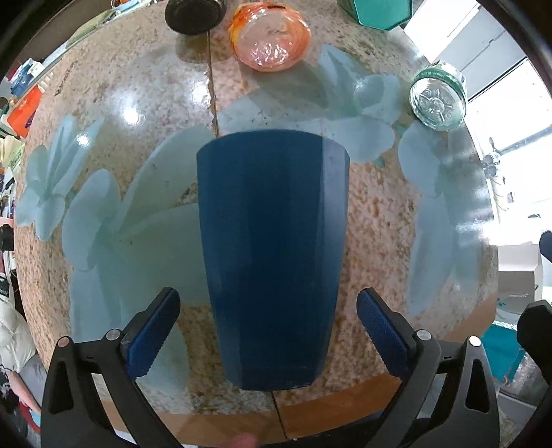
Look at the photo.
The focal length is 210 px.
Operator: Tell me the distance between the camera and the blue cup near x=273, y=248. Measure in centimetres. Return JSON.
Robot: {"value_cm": 7.4}
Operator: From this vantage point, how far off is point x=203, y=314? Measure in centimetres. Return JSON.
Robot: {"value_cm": 13.4}
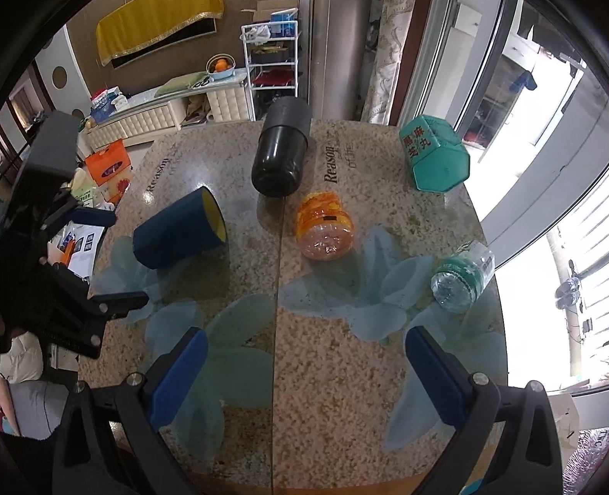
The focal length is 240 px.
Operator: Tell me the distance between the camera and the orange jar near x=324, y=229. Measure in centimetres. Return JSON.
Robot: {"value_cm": 23.9}
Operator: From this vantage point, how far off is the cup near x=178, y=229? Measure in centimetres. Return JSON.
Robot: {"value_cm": 24.2}
